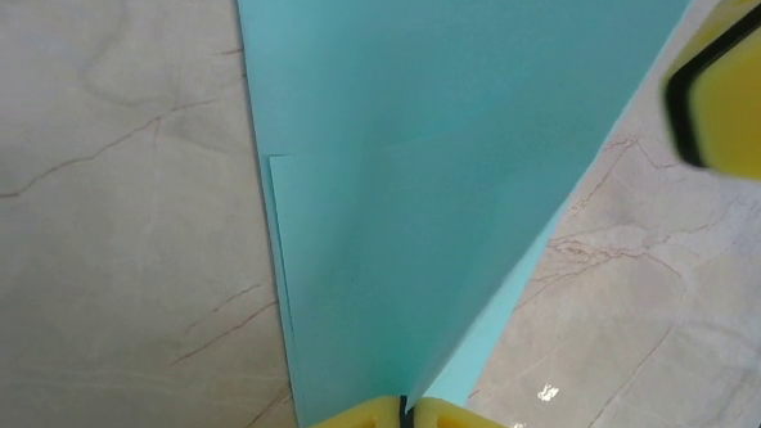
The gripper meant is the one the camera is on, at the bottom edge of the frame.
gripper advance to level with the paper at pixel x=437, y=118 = 4.5 cm
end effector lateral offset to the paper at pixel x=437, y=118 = right by 0.7 cm
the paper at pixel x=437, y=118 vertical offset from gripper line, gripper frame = up by 4.6 cm
